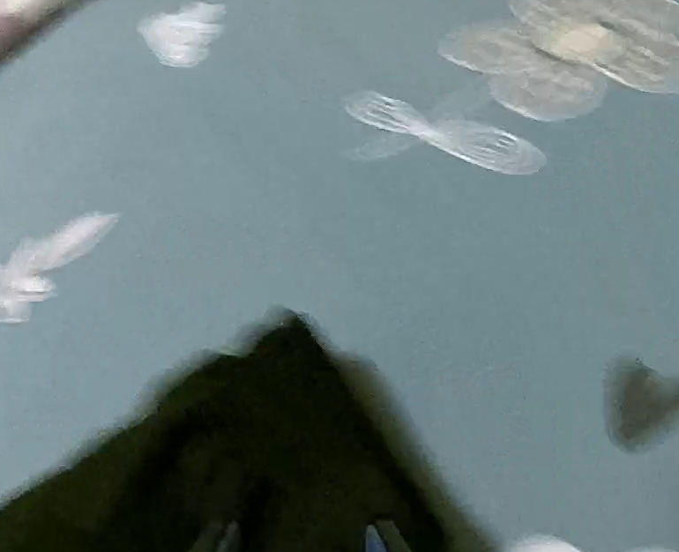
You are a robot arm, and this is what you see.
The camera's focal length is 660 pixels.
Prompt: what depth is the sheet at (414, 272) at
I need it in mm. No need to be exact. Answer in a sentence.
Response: The sheet at (414, 272) appears at a camera distance of 294 mm.

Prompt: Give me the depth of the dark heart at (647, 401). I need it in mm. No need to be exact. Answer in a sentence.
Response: The distance from the camera to the dark heart at (647, 401) is 219 mm.

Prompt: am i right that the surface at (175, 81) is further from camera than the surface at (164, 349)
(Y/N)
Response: Y

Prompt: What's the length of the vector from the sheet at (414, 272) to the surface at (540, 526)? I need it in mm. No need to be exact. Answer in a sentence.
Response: The sheet at (414, 272) and the surface at (540, 526) sit about 128 mm from each other.

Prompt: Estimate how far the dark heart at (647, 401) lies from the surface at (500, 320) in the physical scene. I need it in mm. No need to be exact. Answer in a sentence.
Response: The actual distance between the surface at (500, 320) and the dark heart at (647, 401) is close to 70 mm.

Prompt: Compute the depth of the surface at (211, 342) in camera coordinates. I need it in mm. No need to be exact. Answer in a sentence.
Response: Along the camera's viewing axis, the surface at (211, 342) is 312 mm out.

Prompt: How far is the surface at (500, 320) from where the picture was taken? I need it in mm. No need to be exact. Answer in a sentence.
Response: In this image, the depth of the surface at (500, 320) is roughly 263 mm.

